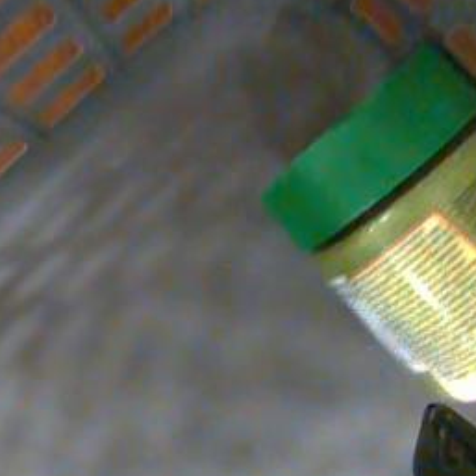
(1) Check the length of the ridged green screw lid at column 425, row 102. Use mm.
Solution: around 60 millimetres
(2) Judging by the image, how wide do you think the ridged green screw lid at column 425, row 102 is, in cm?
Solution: around 2.1 centimetres
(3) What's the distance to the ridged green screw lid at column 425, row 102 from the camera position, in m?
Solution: around 0.149 metres
